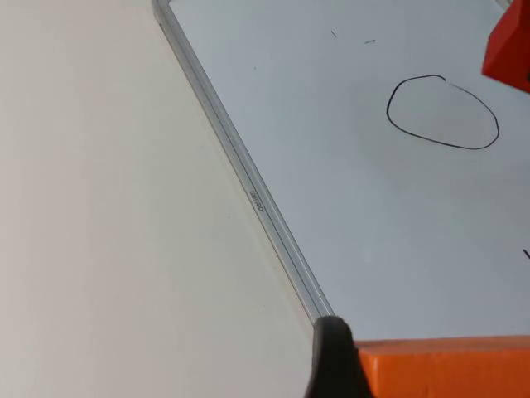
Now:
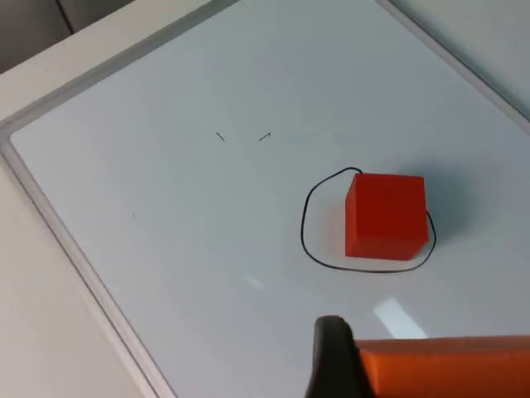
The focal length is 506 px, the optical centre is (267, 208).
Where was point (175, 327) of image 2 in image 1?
[272, 144]
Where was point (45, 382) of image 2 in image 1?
[162, 156]
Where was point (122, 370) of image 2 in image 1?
[224, 162]
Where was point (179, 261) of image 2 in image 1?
[284, 104]
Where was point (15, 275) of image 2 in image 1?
[154, 86]
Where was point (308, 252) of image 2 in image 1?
[390, 120]
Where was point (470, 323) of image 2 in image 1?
[519, 196]
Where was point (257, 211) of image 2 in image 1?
[354, 86]
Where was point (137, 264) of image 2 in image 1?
[250, 99]
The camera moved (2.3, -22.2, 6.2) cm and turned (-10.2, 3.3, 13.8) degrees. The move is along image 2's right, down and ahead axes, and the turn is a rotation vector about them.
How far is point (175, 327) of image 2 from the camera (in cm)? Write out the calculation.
In image 1: (272, 144)
Lens distortion: small
Without the rotation = (272, 144) rotated by (10.2, -3.3, -13.8) degrees = (215, 54)
Disparity in y = 54 − 327 = -273 px
Pixels from centre = 54 − 208 = -154 px
Depth = (focal length × move down − pixels from centre × move ahead) / disparity = (506 × (-22.2) − (-154) × 6.2) / (-273) = (-11233.2 − (-954.8)) / (-273) = -10278.4 / (-273) = 37.6 cm
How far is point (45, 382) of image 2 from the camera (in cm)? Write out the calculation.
In image 1: (162, 156)
Lens distortion: small
Without the rotation = (162, 156) rotated by (10.2, -3.3, -13.8) degrees = (107, 94)
Disparity in y = 94 − 382 = -288 px
Pixels from centre = 94 − 208 = -114 px
Depth = (focal length × move down − pixels from centre × move ahead) / disparity = (506 × (-22.2) − (-114) × 6.2) / (-288) = (-11233.2 − (-706.8)) / (-288) = -10526.4 / (-288) = 36.5 cm
